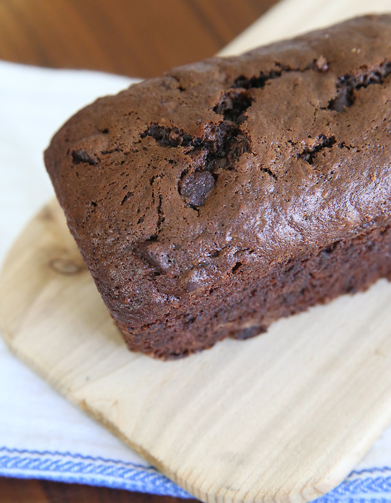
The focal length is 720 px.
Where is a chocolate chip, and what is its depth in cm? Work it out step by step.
Location: (196, 187)
Edges: (185, 202), (208, 172)
Size in pixels = sqrt((208 - 185)**2 + (202 - 172)**2) = 38 px
Actual size ~ 1.7 cm
Depth = focal length * actual size / size in pixels = 720 * 1.7 / 38 = 32.2 cm
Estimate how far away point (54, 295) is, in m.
0.409
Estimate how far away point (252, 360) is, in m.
0.386
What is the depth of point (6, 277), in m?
0.414
